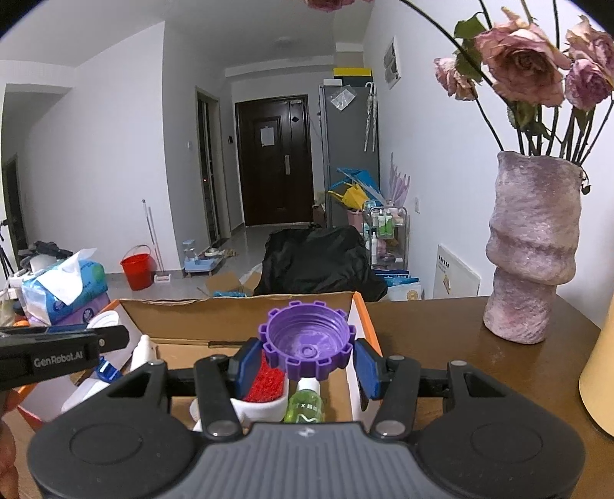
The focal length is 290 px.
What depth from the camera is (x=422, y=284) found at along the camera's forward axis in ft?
5.073

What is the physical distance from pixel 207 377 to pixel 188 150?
3.271 metres

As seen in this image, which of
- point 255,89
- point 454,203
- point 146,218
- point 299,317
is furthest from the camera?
point 255,89

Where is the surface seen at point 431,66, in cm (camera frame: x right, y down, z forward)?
(59.1, -101.6, 100.2)

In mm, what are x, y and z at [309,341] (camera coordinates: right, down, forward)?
(1, 34, 150)

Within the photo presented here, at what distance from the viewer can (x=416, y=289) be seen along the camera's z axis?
1525mm

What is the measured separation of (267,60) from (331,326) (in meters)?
4.652

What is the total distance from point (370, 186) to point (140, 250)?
2293mm

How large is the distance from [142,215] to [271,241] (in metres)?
1.828

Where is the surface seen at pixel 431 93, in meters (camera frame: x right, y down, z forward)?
(0.602, -0.898, 1.090)

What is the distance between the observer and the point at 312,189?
14.565ft

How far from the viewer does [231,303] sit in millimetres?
334

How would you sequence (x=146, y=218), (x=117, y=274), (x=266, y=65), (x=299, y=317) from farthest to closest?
(x=266, y=65) → (x=117, y=274) → (x=146, y=218) → (x=299, y=317)

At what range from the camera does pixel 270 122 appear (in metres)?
4.028

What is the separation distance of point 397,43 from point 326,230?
1.436 meters

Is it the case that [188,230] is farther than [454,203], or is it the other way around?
[188,230]

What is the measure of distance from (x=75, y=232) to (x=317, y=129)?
372.1cm

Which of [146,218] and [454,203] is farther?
[146,218]

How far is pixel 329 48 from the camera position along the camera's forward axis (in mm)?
3033

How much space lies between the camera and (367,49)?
90.88 inches

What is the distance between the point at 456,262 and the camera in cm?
105.3

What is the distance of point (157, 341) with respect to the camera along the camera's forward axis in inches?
14.06
